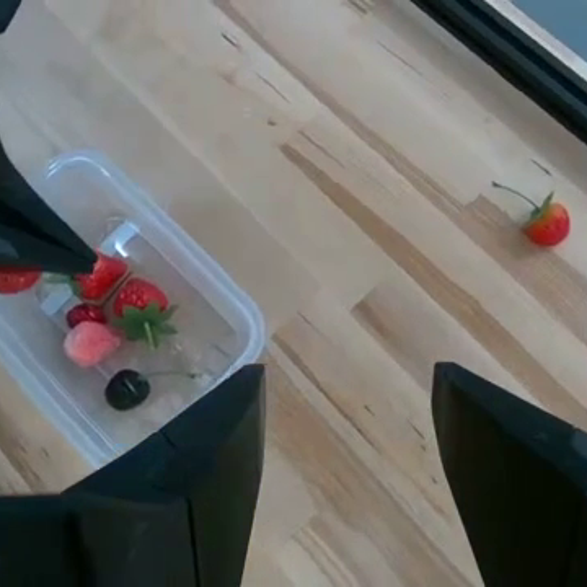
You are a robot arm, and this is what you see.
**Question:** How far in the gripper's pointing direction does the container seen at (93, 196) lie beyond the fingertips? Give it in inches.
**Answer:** 10.5 inches

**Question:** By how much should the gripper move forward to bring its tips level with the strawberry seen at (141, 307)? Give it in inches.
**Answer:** 7.9 inches

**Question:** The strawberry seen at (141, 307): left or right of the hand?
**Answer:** left

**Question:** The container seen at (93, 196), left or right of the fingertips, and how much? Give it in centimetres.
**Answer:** 15.7 centimetres left

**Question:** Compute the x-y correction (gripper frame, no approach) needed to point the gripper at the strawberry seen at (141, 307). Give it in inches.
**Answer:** 4.4 inches left; 2.5 inches down

